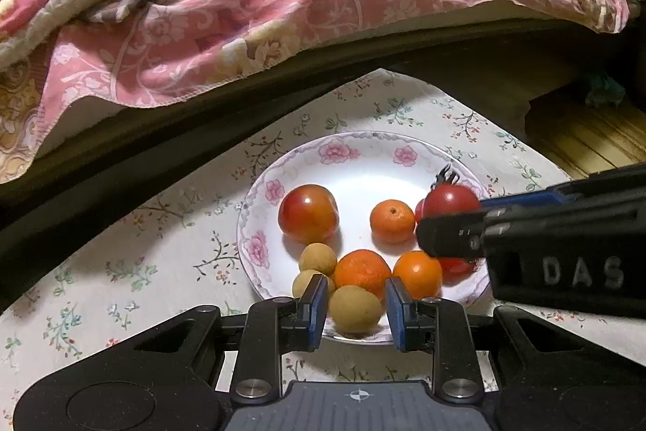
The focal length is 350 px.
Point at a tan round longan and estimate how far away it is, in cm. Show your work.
Location: (355, 309)
Edge pixels: (343, 335), (364, 289)
Size in the image = √((364 − 343)² + (335 − 289)²) = 51 px
True size ≈ 2.8 cm
Distance = focal length × true size ÷ size in the image = 350 × 2.8 ÷ 51 = 19.2 cm
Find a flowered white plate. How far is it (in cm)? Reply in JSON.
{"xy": [271, 191], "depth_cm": 26.3}
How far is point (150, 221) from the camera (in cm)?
26.6
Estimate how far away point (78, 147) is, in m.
0.229
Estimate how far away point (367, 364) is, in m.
0.202
